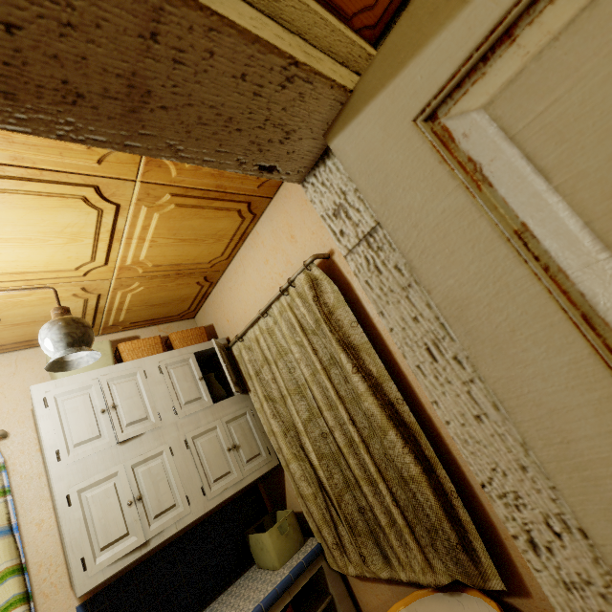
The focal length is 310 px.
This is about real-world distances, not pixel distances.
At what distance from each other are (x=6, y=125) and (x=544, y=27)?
68cm

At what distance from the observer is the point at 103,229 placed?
1621mm

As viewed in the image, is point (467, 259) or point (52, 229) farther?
point (52, 229)

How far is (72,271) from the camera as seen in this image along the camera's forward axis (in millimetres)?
1775

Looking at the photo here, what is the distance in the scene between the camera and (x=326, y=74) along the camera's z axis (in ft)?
1.71

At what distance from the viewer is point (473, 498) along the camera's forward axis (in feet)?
4.59

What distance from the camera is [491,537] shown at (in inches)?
54.0

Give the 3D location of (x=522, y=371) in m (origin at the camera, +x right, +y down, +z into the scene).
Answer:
(0.32, 0.10, 0.45)

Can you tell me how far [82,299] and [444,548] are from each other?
98.5 inches

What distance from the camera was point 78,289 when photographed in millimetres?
1940

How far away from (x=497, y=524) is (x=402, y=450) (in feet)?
1.58

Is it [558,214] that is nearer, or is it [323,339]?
[558,214]

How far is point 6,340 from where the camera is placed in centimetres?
205

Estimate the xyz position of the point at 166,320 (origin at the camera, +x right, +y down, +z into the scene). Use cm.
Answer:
(-132, 14, 291)

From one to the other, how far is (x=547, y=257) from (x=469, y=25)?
34cm

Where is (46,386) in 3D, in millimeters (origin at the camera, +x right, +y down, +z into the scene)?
(-1548, 482, 1824)

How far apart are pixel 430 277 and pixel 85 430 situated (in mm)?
2145

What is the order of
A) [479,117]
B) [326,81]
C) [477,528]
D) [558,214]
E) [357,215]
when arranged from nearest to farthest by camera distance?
[558,214], [479,117], [326,81], [357,215], [477,528]

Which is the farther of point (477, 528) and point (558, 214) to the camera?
point (477, 528)

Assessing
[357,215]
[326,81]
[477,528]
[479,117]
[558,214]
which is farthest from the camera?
[477,528]

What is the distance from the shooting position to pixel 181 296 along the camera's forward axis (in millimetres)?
2637

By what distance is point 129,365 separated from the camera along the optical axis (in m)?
2.14

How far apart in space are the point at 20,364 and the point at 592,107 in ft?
10.0
